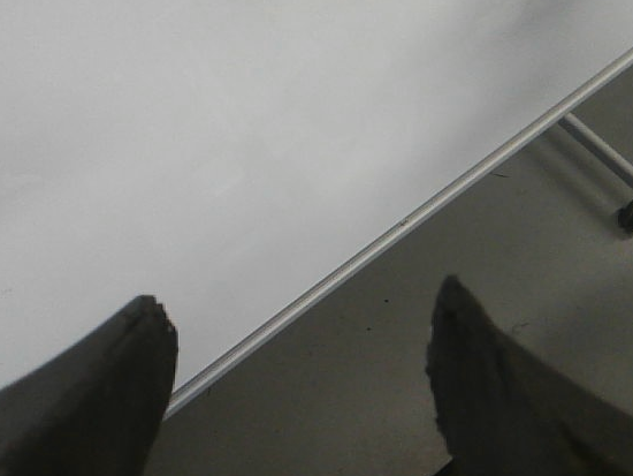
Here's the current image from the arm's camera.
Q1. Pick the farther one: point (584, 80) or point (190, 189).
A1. Point (584, 80).

